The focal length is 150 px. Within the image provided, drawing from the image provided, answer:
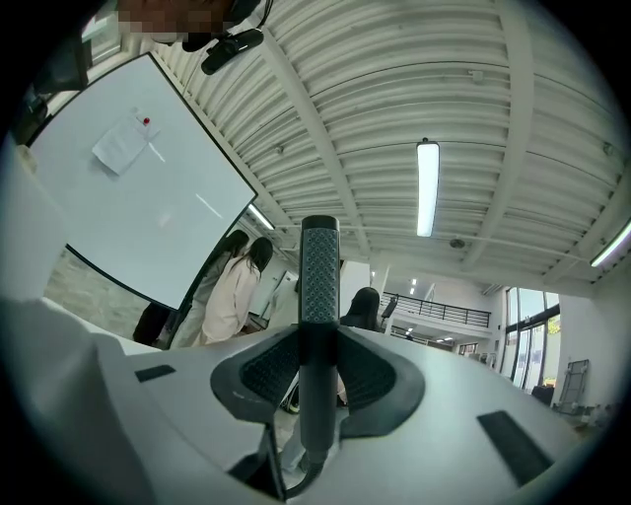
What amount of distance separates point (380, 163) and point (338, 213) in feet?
3.83

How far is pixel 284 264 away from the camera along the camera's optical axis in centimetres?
504.3

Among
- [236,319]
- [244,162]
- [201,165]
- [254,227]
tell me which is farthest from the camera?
[254,227]

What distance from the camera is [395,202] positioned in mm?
1829

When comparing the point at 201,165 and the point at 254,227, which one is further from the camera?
the point at 254,227

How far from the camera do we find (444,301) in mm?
3768

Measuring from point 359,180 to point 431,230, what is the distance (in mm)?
1107

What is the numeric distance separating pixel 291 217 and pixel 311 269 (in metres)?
3.34

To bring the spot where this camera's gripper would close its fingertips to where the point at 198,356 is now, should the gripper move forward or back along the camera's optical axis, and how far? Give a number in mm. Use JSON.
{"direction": "back", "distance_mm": 58}

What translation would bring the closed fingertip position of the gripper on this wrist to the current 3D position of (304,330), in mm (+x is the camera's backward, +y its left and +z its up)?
(7, 4, -2)

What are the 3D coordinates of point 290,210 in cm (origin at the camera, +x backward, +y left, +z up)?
(-305.1, 61.1, 93.0)

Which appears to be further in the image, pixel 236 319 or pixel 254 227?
pixel 254 227

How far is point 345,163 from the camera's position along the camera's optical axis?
1657 mm

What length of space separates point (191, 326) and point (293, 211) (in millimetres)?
2631

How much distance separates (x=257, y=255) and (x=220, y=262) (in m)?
0.40

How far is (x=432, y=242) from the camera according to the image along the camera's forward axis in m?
2.13

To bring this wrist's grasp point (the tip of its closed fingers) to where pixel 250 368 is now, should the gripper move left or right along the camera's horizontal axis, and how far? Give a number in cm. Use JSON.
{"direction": "left", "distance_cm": 2.4}

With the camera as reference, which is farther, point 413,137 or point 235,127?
point 235,127

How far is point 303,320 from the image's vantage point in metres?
0.10

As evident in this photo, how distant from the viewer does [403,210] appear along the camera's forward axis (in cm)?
187.7

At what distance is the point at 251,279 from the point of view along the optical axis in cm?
102.4

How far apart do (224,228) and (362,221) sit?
7.046ft

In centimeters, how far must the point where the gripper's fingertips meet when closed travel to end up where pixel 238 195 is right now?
97.7

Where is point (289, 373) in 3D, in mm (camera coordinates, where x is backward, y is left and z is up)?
(-87, 21, -84)

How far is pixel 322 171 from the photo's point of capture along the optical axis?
189.2 cm

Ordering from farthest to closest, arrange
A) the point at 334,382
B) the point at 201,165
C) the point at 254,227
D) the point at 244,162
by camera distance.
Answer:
the point at 254,227 → the point at 244,162 → the point at 201,165 → the point at 334,382

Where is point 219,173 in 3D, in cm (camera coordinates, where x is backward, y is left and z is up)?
(-69.2, 56.9, 46.4)
